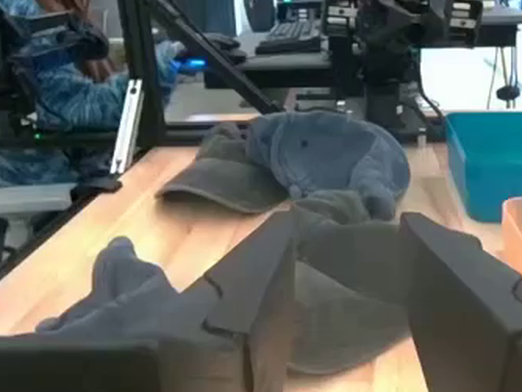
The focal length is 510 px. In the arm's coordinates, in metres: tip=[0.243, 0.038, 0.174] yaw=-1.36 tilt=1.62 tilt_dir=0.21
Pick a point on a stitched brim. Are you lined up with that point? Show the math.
Stitched brim: at (350, 325)
Where the gripper would land if lowered straight down: below the image
Error right in the image ≈ 0.013 m
Error up in the image ≈ 0.182 m
Image right, in the arm's axes = (cos(yaw), sin(yaw)) = (cos(-1.36), sin(-1.36)) = (0.209, -0.978)
Image up, in the arm's axes = (-sin(yaw), cos(yaw)) = (0.978, 0.209)
Move = error right × image right + error up × image up = 0.013 × (0.209, -0.978) + 0.182 × (0.978, 0.209) = (0.181, 0.025) m
Target = tip + move = (0.243, 0.038) + (0.181, 0.025) = (0.424, 0.063) m
Distance to move = √(0.181² + 0.025²) = 0.183 m
Lined up (within 0.02 m)? 0.183 ≥ 0.02, so no
